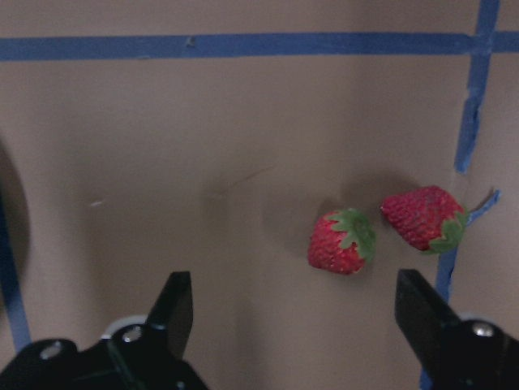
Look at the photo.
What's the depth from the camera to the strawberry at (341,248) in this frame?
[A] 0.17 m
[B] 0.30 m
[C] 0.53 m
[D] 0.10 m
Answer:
[A]
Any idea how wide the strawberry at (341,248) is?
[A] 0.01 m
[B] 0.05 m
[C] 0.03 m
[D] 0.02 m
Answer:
[C]
